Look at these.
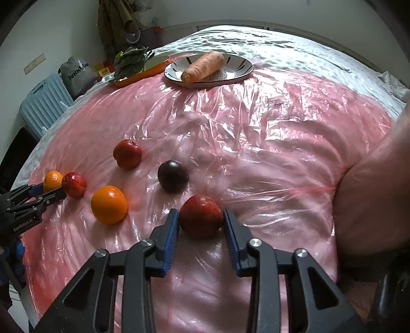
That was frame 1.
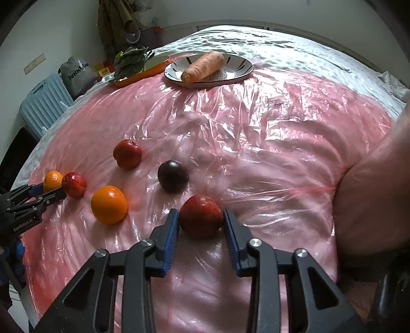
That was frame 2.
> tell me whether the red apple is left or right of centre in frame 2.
Left.
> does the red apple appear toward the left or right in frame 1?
Left.
